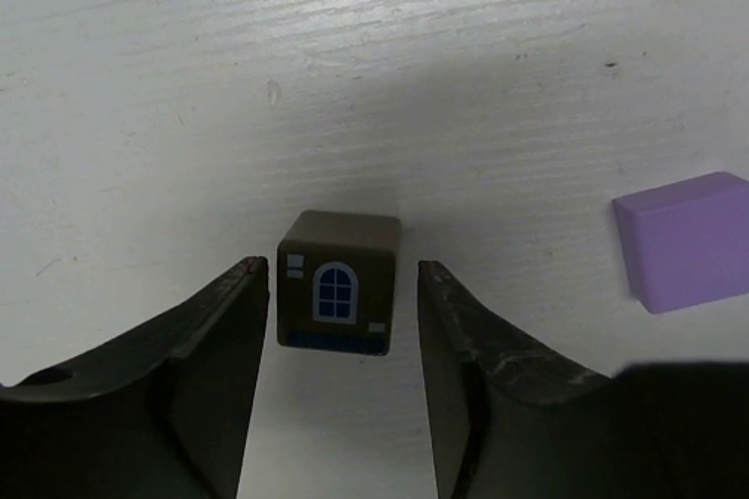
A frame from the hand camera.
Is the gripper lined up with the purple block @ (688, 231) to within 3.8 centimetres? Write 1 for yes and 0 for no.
0

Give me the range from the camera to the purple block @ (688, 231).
14.7 centimetres

